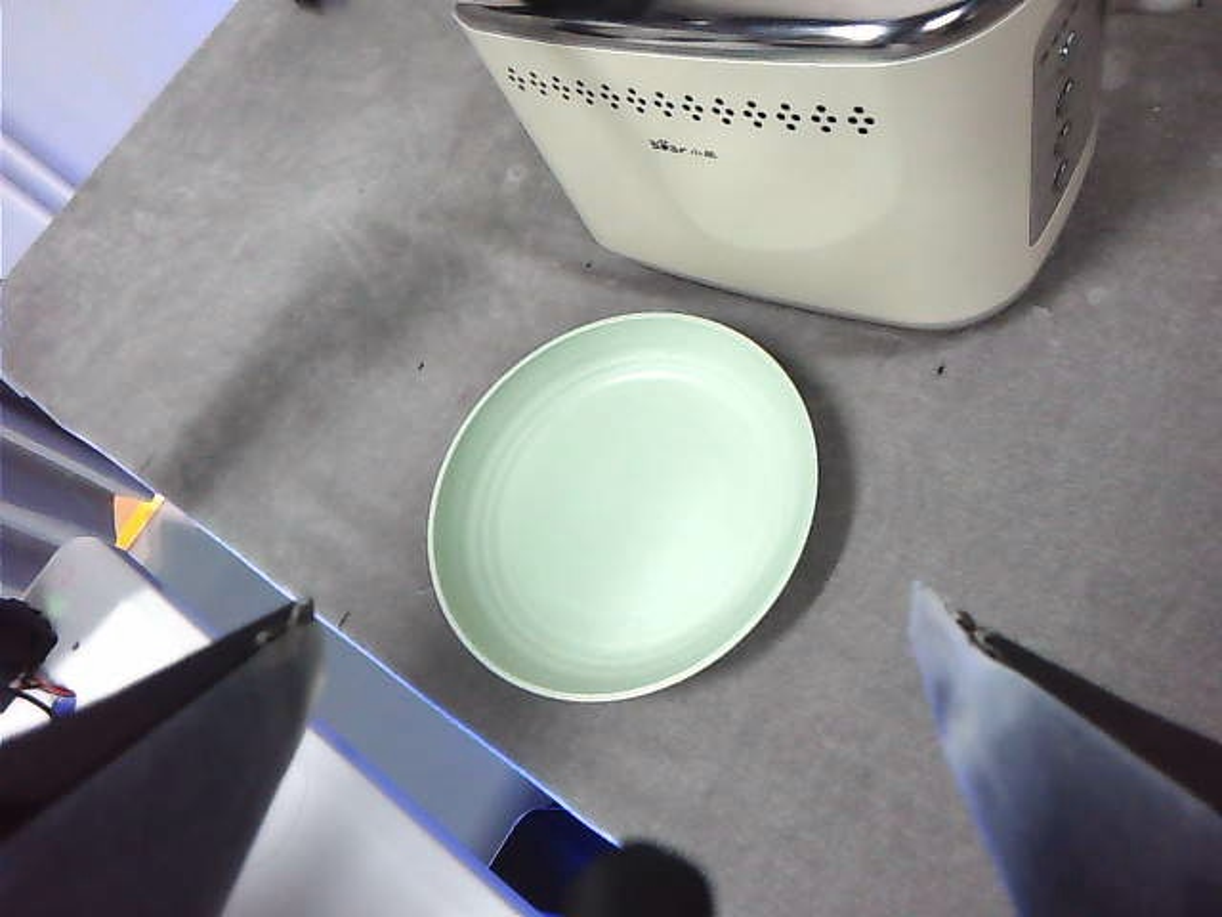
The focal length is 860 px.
1. Give me the signed offset of the cream toaster from the camera along each of the axes x right, y down, z forward, in mm.
[88, -106, 310]
